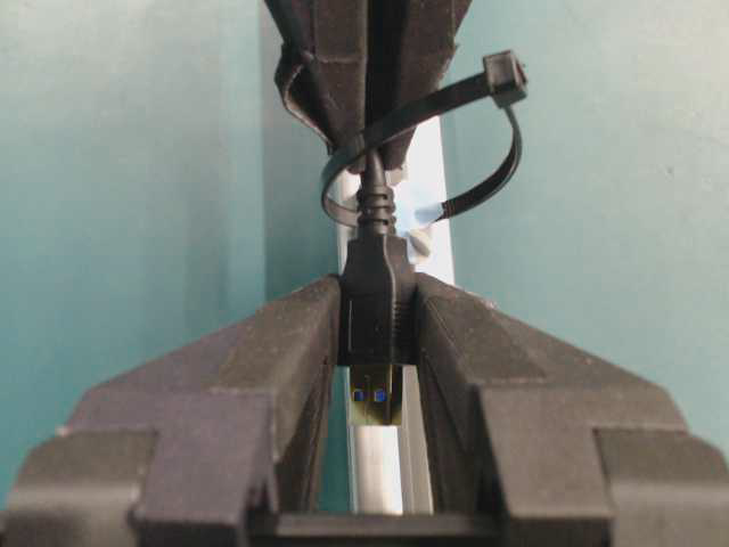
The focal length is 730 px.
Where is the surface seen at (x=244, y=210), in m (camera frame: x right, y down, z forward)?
(-0.032, -0.018, 0.217)

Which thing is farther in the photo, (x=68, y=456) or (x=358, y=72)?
(x=358, y=72)

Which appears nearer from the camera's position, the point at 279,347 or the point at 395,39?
the point at 279,347

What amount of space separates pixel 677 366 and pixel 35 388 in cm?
18.3

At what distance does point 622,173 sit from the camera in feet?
0.747

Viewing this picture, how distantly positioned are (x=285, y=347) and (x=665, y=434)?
0.049 m

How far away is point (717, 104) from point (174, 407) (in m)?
0.223

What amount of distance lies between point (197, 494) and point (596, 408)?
0.042m

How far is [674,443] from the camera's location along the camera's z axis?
0.072m

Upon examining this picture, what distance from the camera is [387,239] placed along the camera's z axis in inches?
6.10

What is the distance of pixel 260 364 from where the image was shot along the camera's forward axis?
9.1cm

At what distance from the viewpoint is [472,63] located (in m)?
0.236

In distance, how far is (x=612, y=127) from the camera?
0.762 ft

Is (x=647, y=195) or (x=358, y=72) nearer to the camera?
(x=358, y=72)

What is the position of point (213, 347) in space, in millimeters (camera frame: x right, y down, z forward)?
(-19, 11, 99)

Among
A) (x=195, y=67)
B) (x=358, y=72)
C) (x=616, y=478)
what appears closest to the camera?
(x=616, y=478)

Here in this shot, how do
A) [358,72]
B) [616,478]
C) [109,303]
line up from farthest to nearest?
[109,303] > [358,72] > [616,478]

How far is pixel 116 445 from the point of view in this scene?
7.1cm

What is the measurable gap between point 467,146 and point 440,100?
9.1 cm

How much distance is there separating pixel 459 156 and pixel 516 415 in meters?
0.159

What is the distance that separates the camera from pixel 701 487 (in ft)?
0.217

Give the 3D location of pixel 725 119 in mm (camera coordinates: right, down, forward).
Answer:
(122, -49, 236)

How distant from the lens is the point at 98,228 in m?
0.212
